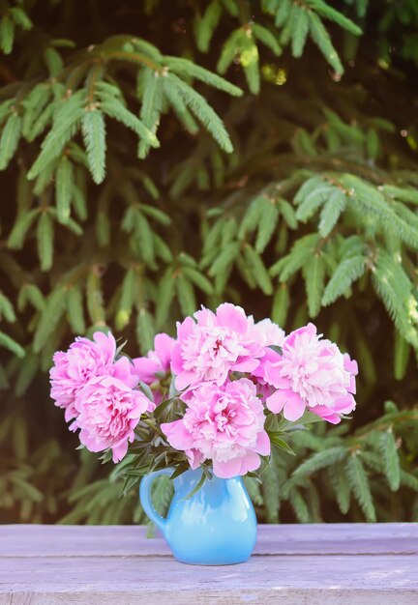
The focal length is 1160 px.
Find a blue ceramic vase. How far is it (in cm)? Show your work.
Pixel: (205, 519)
Edge pixels: (140, 485), (253, 544)
Size in pixels = √((253 − 140)² + (544 − 485)²) = 127 px
True size ≈ 17.3 cm
Depth = focal length × true size ÷ size in pixels = 1160 × 17.3 ÷ 127 = 158.0 cm
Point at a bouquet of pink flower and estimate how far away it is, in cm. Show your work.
Pixel: (201, 393)
Edge pixels: (59, 405), (355, 373)
Size in pixels = √((355 − 59)² + (405 − 373)²) = 298 px
True size ≈ 38.7 cm
Depth = focal length × true size ÷ size in pixels = 1160 × 38.7 ÷ 298 = 150.6 cm
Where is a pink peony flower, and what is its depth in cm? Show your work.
Pixel: (223, 428)
Edge pixels: (164, 432), (263, 425)
Size in pixels = √((263 − 164)² + (432 − 425)²) = 99 px
True size ≈ 12.6 cm
Depth = focal length × true size ÷ size in pixels = 1160 × 12.6 ÷ 99 = 147.6 cm
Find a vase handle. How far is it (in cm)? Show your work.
Pixel: (148, 501)
Edge pixels: (151, 473), (164, 534)
Size in pixels = √((164 − 151)² + (534 − 473)²) = 62 px
True size ≈ 8.8 cm
Depth = focal length × true size ÷ size in pixels = 1160 × 8.8 ÷ 62 = 164.6 cm
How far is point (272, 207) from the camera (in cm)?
214.6
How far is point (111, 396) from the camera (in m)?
1.49
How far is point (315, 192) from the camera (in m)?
2.00
